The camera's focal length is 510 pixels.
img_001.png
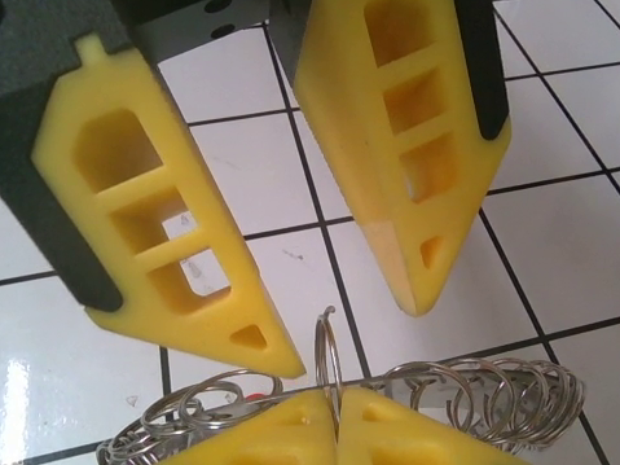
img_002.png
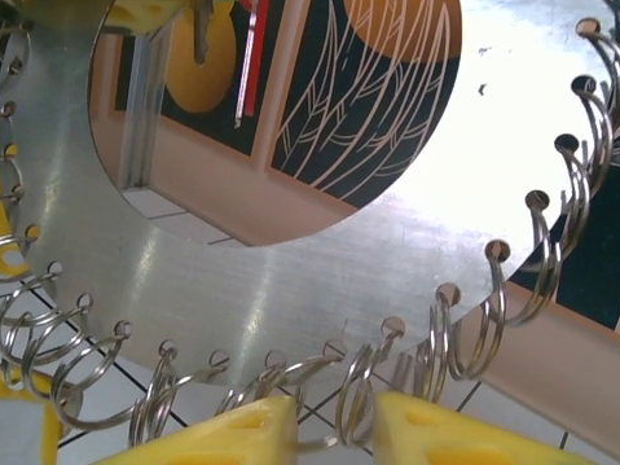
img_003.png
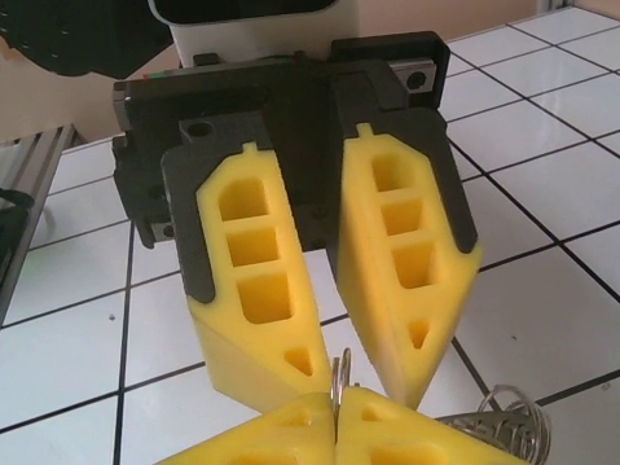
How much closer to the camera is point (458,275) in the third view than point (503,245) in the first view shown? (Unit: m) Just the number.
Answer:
0.20
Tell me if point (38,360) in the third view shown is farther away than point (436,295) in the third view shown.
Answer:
Yes
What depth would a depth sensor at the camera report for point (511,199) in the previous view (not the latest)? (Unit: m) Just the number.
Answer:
0.10
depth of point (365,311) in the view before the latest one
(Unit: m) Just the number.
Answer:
0.11
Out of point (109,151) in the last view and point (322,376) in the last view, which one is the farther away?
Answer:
point (109,151) in the last view
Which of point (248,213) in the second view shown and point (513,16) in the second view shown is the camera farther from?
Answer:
point (248,213) in the second view shown
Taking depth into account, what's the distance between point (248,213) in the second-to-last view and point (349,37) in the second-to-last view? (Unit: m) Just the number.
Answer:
0.30
